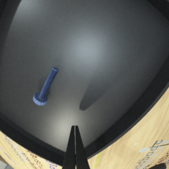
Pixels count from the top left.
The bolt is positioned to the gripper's left.
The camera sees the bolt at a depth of 0.12 m.
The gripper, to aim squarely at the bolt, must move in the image up.
